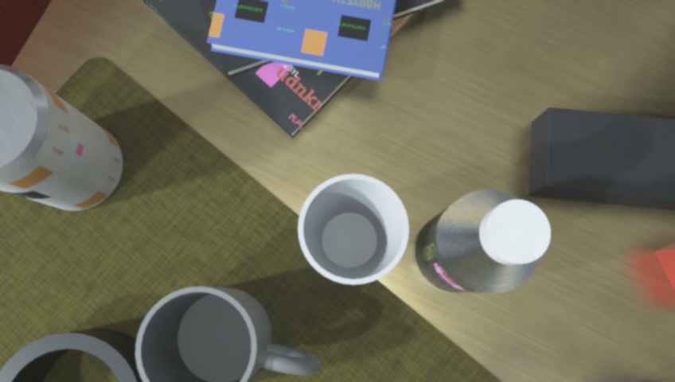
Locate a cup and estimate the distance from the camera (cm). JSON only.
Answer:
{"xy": [353, 229], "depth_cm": 42.0}

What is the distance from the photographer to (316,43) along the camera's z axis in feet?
1.341

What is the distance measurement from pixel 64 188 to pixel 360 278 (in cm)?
19.4

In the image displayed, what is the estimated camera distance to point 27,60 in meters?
0.445

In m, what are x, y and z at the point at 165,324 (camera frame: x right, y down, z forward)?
(-0.110, 0.085, 0.370)

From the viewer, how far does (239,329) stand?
407 millimetres

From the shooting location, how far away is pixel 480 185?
0.431 meters

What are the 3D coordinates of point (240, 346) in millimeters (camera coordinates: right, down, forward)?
(-68, 109, 405)

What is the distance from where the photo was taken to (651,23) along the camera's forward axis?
1.493 ft

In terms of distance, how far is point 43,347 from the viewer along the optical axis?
0.361 m

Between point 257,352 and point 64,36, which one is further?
point 64,36

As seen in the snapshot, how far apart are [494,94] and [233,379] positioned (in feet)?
0.934

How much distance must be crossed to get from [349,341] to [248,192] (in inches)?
5.10

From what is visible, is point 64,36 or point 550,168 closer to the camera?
point 550,168

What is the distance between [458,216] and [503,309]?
0.465 feet

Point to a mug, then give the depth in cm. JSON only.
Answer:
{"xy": [212, 339], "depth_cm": 40.5}

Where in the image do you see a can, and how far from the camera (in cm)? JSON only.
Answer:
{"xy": [52, 147], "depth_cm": 32.3}

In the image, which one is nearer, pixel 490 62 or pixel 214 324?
pixel 214 324

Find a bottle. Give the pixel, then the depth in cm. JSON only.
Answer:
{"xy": [481, 243], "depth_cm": 28.0}

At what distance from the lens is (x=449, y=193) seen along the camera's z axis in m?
0.430

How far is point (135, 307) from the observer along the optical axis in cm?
41.3
